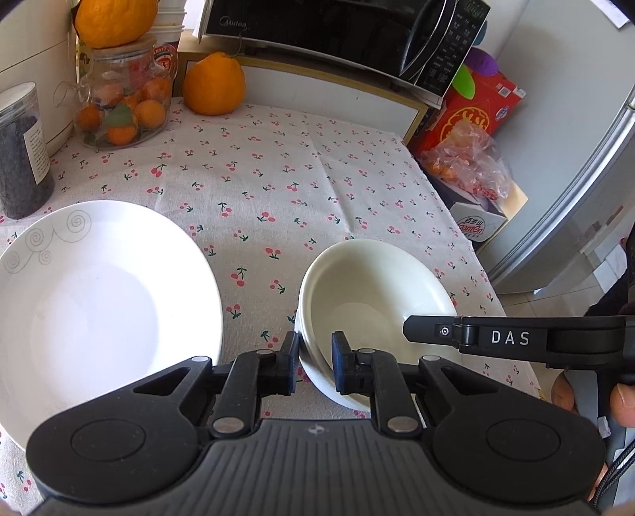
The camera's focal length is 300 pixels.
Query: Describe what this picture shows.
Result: A black gripper reaches over a table with a cherry-print cloth, holding a white plate and white bowls, with oranges, jars and a microwave behind them.
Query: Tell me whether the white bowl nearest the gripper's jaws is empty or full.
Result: Empty
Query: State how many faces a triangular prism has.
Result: A triangular prism has five faces.
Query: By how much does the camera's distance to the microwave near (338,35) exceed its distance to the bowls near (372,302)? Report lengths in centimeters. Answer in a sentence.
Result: Seen from the camera, the microwave near (338,35) lies further off than the bowls near (372,302) by about 15.1 centimetres.
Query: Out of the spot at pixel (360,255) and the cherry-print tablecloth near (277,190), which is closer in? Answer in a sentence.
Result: Of the cherry-print tablecloth near (277,190) and the spot at pixel (360,255), the one nearer the lens is the spot at pixel (360,255).
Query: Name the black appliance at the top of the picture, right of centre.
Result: A microwave
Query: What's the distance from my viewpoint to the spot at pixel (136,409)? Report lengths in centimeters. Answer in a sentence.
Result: From the viewpoint of this photo, the spot at pixel (136,409) is 5.8 centimetres away.
